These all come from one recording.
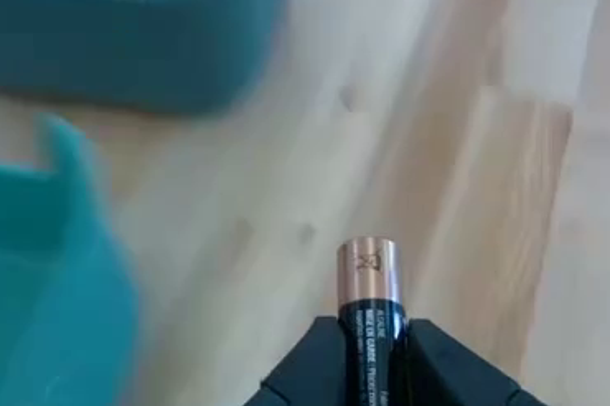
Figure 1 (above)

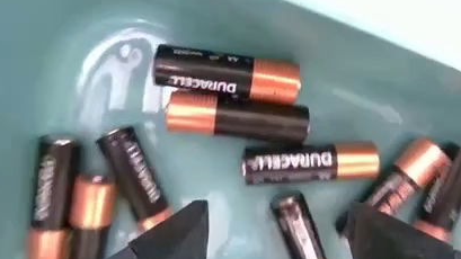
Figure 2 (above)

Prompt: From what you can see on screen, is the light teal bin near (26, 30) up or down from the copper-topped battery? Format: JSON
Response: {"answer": "up"}

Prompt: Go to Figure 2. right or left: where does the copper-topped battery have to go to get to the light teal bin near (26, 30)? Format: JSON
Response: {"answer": "left"}

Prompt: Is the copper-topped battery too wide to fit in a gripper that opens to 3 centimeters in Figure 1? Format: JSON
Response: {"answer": false}

